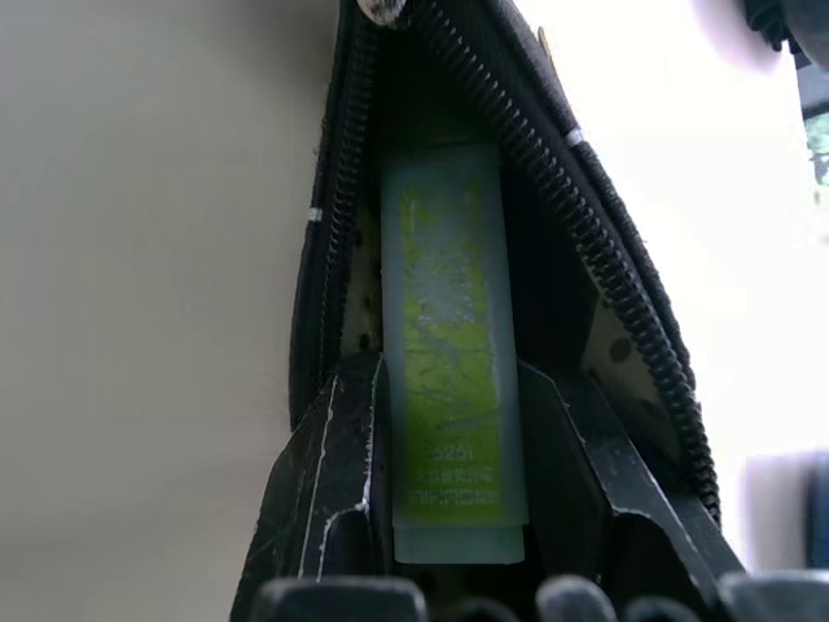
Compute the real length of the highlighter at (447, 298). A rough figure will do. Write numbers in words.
seventy-one millimetres
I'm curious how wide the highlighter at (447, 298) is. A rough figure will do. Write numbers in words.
twenty-two millimetres
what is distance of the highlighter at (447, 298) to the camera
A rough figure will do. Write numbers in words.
eighty-eight millimetres
